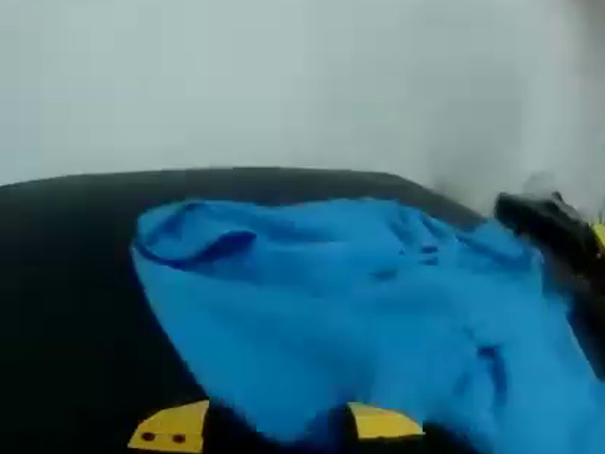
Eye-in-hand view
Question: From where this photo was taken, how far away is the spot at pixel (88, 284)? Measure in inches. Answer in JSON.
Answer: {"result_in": 7.4}

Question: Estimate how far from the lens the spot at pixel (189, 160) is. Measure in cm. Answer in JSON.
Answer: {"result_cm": 52.3}

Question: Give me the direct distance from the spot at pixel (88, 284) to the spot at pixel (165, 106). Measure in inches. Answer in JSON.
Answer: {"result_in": 14.5}

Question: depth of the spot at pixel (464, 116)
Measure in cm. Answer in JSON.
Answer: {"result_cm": 81.3}

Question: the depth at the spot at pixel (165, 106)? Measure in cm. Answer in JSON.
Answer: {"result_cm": 45.8}

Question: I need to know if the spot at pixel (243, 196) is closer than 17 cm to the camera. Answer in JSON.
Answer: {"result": false}

